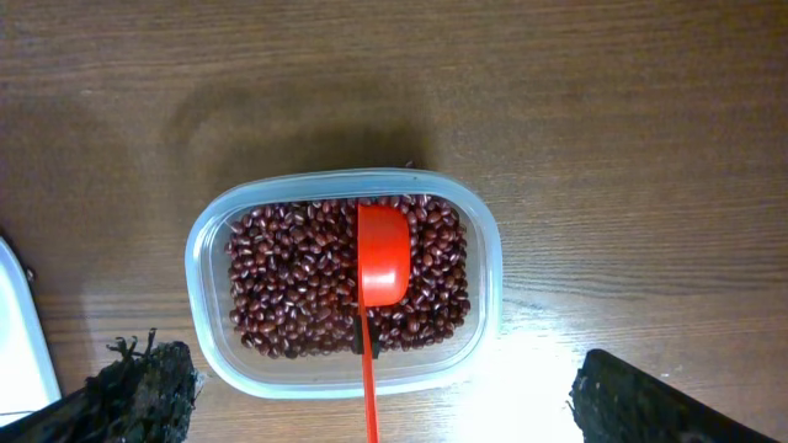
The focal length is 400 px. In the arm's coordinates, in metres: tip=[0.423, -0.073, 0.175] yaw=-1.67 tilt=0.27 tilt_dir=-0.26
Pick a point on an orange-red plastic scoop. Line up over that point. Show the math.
Orange-red plastic scoop: at (384, 234)
Going straight down, the gripper lands at: (381, 254)
Offset right in the image ≈ 0.001 m
Offset up in the image ≈ 0.009 m
Image right, in the arm's axes = (cos(yaw), sin(yaw)) = (cos(-1.67), sin(-1.67)) = (-0.099, -0.995)
Image up, in the arm's axes = (-sin(yaw), cos(yaw)) = (0.995, -0.099)
Move = offset right * image right + offset up * image up = 0.001 * (-0.099, -0.995) + 0.009 * (0.995, -0.099) = (0.009, -0.002) m
Target = tip + move = (0.423, -0.073) + (0.009, -0.002) = (0.432, -0.075) m
Distance to move = sqrt(0.009^2 + (-0.002)^2) = 0.009 m
Lined up before the move (within 0.02 m)? 0.009 < 0.02, so yes
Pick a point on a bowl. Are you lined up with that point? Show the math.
Bowl: at (324, 375)
Going straight down, the gripper lands at: (381, 254)
Offset right in the image ≈ -0.032 m
Offset up in the image ≈ -0.072 m
Image right, in the arm's axes = (cos(yaw), sin(yaw)) = (cos(-1.67), sin(-1.67)) = (-0.099, -0.995)
Image up, in the arm's axes = (-sin(yaw), cos(yaw)) = (0.995, -0.099)
Move = offset right * image right + offset up * image up = -0.032 * (-0.099, -0.995) + (-0.072) * (0.995, -0.099) = (-0.068, 0.039) m
Target = tip + move = (0.423, -0.073) + (-0.068, 0.039) = (0.355, -0.034) m
Distance to move = sqrt((-0.068)^2 + 0.039^2) = 0.078 m
Lined up (within 0.02 m)? 0.078 >= 0.02, so no
